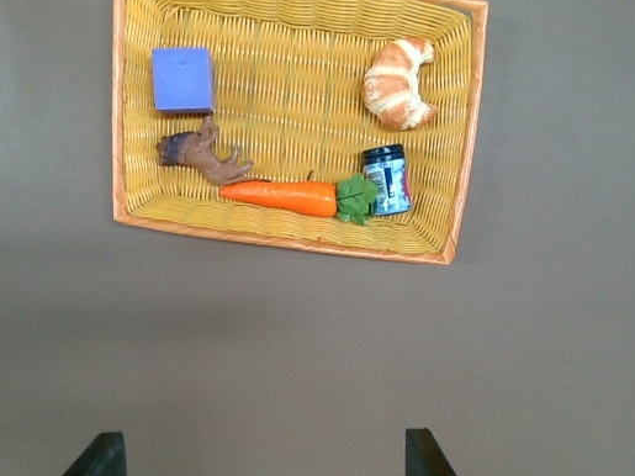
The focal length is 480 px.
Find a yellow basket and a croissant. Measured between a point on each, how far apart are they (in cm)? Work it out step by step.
Yellow basket: pixel (294, 38), depth: about 56.2 cm
Croissant: pixel (390, 91), depth: about 52.9 cm
Offset in the image plane: about 13.1 cm
Depth offset = 56.2 - 52.9 = 3.3 cm
Straight-line distance = sqrt(offset in the image plane^2 + depth offset^2) = sqrt(13.1^2 + 3.3^2) = 13.5 cm
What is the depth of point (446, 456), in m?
0.65
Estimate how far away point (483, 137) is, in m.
0.58
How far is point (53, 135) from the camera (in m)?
0.57
